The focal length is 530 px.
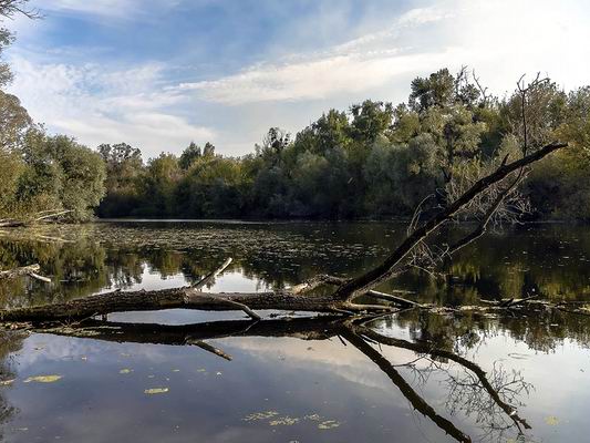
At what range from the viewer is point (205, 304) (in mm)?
10963

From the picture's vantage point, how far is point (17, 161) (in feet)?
118

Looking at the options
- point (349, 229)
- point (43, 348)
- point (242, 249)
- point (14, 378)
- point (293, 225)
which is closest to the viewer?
point (14, 378)

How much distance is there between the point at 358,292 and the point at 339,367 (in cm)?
343

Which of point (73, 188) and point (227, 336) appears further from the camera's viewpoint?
point (73, 188)

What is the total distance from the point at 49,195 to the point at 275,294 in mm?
42683

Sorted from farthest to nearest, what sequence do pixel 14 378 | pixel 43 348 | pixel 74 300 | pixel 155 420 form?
pixel 74 300 > pixel 43 348 > pixel 14 378 > pixel 155 420

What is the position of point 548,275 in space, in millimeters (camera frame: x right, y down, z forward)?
(8287, 1755, 16975)

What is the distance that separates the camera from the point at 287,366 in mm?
8201

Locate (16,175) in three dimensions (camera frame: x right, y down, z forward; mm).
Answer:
(-18376, -3029, 35084)

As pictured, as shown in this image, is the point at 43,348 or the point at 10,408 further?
the point at 43,348

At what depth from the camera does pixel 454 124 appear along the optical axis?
55043 mm

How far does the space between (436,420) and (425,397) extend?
0.72 meters

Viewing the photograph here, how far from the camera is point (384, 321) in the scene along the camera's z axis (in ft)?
36.8

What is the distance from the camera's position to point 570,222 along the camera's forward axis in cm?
5061

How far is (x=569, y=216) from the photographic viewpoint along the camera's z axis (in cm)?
5073

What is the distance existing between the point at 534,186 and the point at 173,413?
53.2 m

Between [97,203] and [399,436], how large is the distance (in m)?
57.7

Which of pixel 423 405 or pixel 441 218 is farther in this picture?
pixel 441 218

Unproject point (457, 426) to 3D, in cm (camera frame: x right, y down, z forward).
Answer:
(185, 233, 591)

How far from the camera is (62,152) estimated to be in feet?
177

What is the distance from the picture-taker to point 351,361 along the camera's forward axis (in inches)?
328

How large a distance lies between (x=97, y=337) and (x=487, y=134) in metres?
56.3
